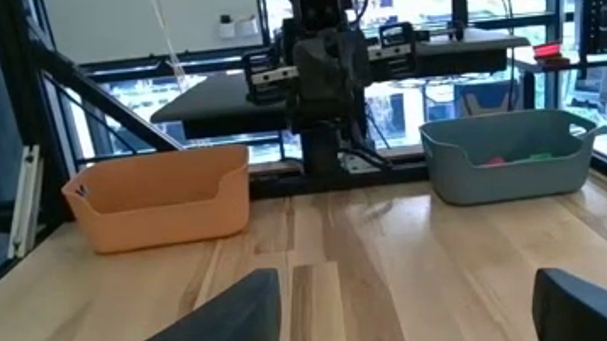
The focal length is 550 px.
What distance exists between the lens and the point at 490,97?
3.37 m

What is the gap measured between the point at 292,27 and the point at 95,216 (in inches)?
11.92

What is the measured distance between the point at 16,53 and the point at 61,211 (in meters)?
0.20

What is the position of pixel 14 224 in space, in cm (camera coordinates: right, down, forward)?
(-34.3, 6.6, 69.5)

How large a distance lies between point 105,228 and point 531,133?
1.820 feet

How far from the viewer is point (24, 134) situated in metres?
0.74

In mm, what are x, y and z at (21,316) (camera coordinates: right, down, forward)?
(-257, 134, 528)

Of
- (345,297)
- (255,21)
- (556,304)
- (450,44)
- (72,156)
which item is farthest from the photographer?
(255,21)

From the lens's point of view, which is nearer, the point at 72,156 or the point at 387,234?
the point at 387,234

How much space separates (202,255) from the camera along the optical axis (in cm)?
60.7

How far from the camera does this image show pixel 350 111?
0.77 m

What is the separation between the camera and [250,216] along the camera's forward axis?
70.9 centimetres

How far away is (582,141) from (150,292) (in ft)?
1.66

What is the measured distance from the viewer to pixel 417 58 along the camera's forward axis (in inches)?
42.02

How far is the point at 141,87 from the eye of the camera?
324.7 cm

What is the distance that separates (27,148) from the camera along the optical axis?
743 millimetres

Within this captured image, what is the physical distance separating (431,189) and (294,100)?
8.46 inches

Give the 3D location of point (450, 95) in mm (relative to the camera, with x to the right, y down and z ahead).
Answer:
(933, -471, 3444)

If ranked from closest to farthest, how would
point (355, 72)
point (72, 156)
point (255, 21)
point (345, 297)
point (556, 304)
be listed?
point (556, 304) → point (345, 297) → point (355, 72) → point (72, 156) → point (255, 21)

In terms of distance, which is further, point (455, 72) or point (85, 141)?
point (455, 72)

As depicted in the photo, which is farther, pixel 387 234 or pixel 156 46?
pixel 156 46

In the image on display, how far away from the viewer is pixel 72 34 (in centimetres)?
316.4

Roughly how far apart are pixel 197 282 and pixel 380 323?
0.660ft
